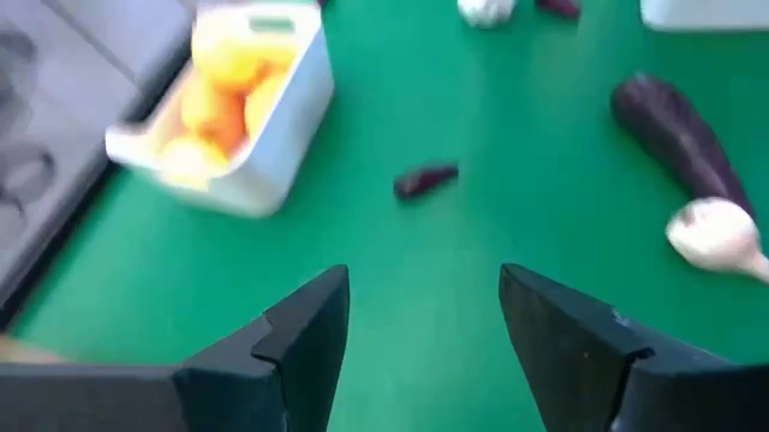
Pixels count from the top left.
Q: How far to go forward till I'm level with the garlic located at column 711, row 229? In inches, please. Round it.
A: 5 inches
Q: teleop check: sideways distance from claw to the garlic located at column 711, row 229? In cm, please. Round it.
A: 20 centimetres right
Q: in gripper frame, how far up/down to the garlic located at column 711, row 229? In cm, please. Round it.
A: 4 centimetres down
